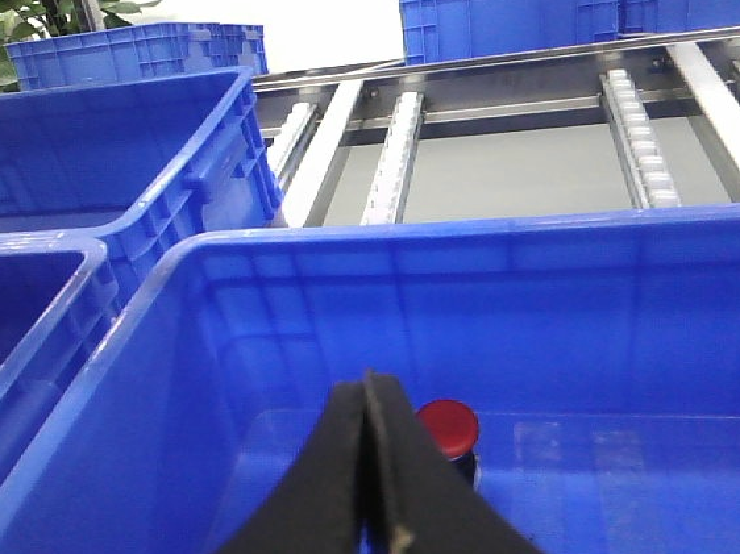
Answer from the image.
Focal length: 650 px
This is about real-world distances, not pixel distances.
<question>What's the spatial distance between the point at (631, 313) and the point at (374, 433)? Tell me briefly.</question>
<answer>Looks like 13.5 inches.</answer>
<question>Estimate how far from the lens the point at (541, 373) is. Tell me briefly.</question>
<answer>Close to 17.3 inches.</answer>
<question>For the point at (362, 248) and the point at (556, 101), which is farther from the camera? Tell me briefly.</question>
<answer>The point at (556, 101) is further.</answer>
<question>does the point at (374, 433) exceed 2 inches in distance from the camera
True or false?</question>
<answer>True.</answer>
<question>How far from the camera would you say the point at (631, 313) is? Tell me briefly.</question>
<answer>15.7 inches.</answer>
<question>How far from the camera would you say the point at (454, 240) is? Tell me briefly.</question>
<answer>Roughly 15.0 inches from the viewpoint.</answer>
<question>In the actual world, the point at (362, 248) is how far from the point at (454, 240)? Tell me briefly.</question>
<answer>approx 2.2 inches</answer>
